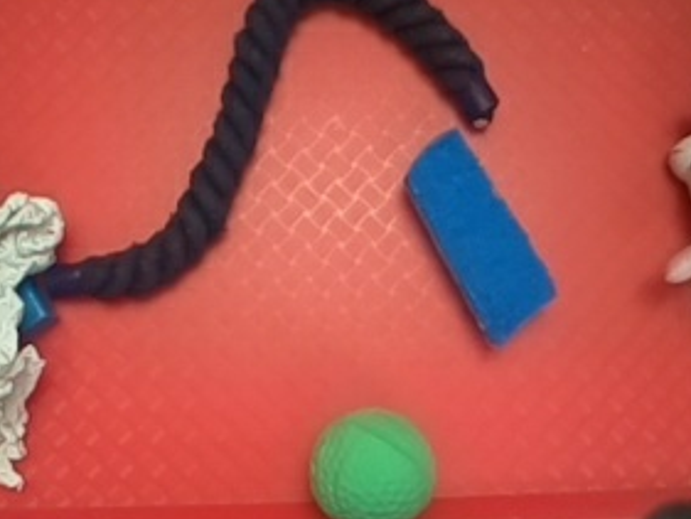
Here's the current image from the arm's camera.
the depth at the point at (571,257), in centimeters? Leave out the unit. 29.5
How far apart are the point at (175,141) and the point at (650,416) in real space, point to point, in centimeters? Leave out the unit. 19.8
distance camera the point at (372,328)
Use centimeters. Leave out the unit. 28.8
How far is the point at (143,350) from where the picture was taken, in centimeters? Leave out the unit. 28.5
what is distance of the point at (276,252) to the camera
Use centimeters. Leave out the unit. 29.1
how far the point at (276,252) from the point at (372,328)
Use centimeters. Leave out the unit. 4.4
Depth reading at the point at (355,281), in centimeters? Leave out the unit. 29.1
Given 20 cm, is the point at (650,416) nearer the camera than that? nope
